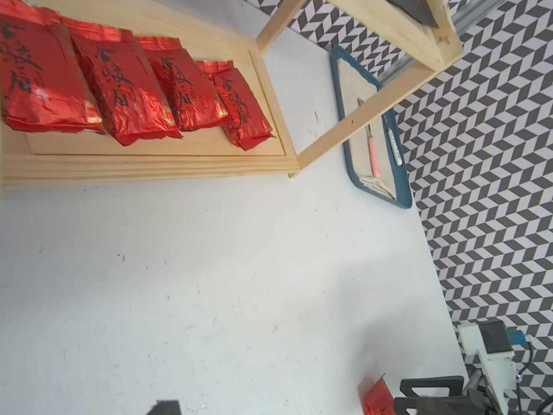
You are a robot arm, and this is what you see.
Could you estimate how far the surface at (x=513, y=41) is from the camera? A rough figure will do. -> 63 cm
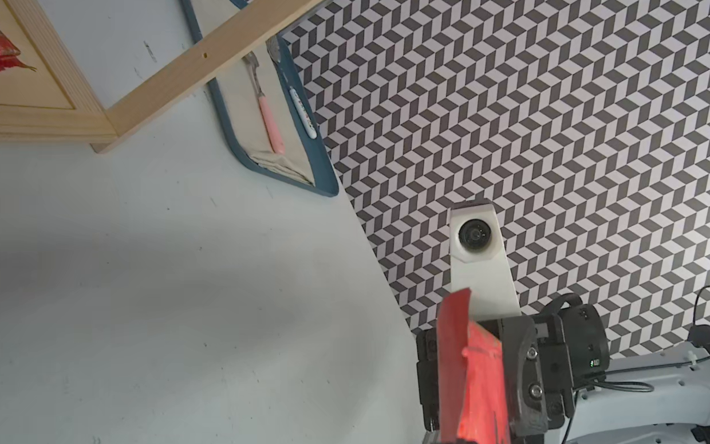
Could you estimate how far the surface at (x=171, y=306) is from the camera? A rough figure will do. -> 33 cm
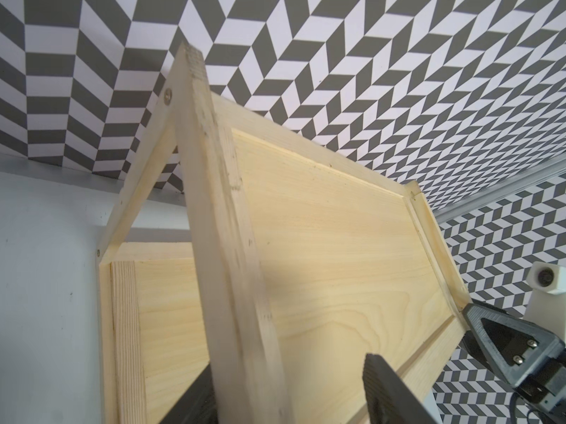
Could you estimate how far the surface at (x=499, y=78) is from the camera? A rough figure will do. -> 31 cm
